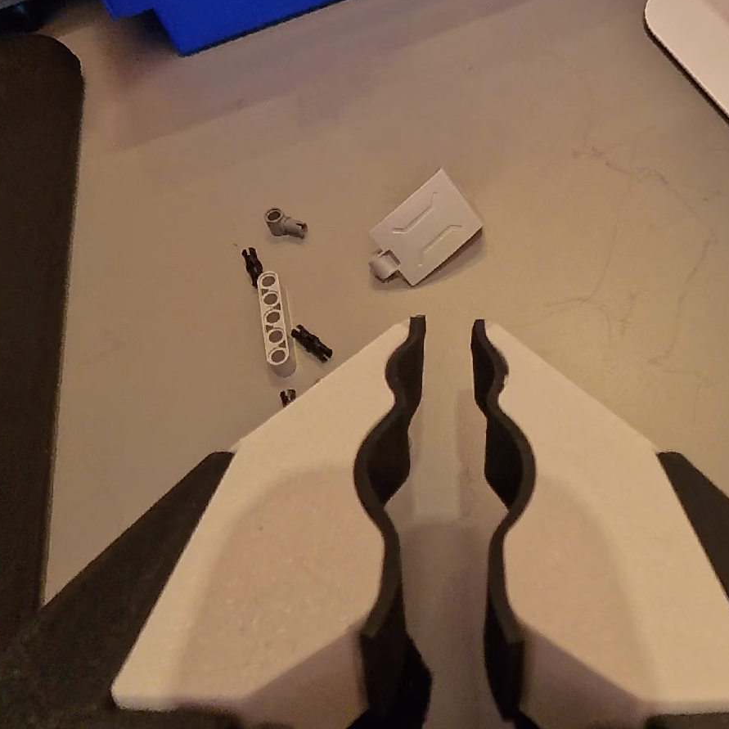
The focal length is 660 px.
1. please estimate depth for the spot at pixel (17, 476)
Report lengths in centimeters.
Approximately 21 centimeters.
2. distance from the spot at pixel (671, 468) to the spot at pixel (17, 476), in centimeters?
They're about 19 centimeters apart.
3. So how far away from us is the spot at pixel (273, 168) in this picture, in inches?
Close to 11 inches.
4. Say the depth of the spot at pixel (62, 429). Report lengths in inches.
Close to 9 inches.
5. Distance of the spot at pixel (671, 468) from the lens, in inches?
Estimated at 3 inches.
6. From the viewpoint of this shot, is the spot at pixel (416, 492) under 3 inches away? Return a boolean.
False
